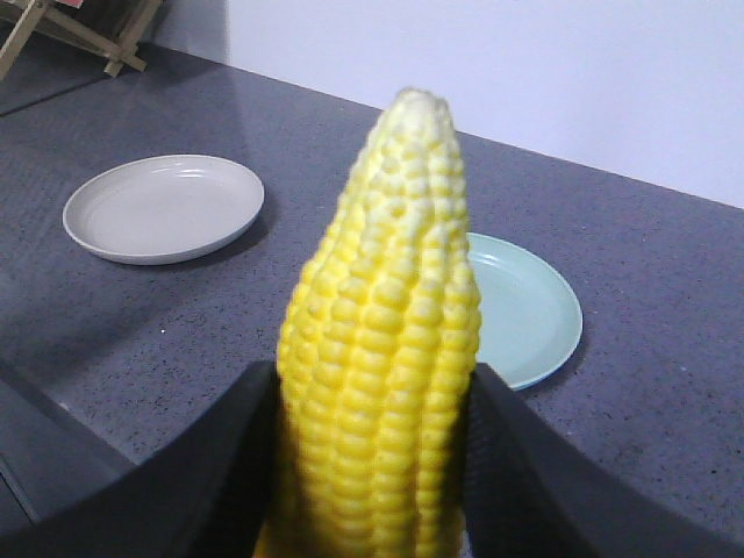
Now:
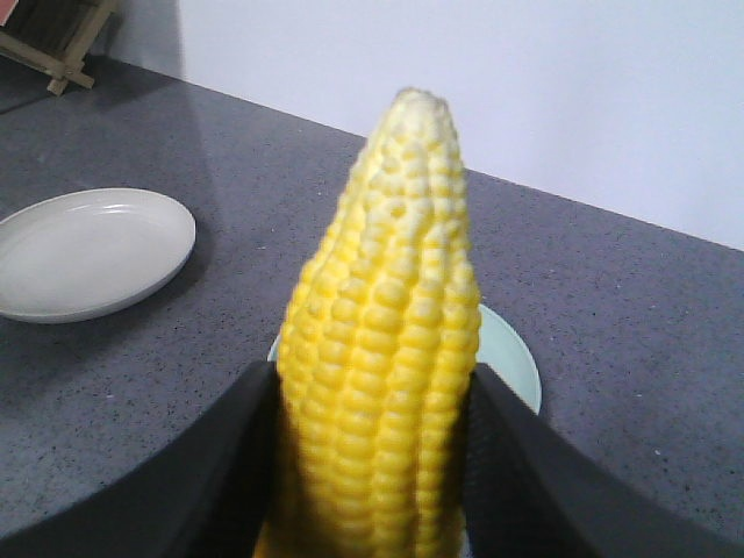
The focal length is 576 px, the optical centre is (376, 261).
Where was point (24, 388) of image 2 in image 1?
[128, 317]
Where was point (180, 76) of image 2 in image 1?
[226, 61]
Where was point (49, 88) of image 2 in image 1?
[106, 70]
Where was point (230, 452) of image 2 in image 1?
on the gripper
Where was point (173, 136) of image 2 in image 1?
[226, 114]
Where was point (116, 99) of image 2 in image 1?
[168, 81]
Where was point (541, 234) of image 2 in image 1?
[571, 197]
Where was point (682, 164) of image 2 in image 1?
[700, 133]
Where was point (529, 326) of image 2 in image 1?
[566, 271]
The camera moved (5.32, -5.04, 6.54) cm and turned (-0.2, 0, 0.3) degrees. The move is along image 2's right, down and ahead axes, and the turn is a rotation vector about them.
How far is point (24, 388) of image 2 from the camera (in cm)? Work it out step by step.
Match in image 1: (128, 317)
Lens distortion: small
With the camera's turn undone = (128, 317) rotated by (0.2, 0, -0.3) degrees = (128, 316)
Shift in x = 128 - 24 = 104 px
Pixels from centre = 128 - 376 = -248 px
Depth = (focal length * move right - pixels from centre * move ahead) / shift = (576 * 5.32 - (-248) * 6.54) / 104 = (3064.32 - (-1621.92)) / 104 = 4686.24 / 104 = 45.1 cm
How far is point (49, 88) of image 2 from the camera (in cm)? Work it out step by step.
Match in image 1: (106, 70)
Lens distortion: small
With the camera's turn undone = (106, 70) rotated by (0.2, 0, -0.3) degrees = (105, 69)
Shift in x = 105 - 49 = 56 px
Pixels from centre = 105 - 376 = -271 px
Depth = (focal length * move right - pixels from centre * move ahead) / shift = (576 * 5.32 - (-271) * 6.54) / 56 = (3064.32 - (-1772.34)) / 56 = 4836.66 / 56 = 86.4 cm
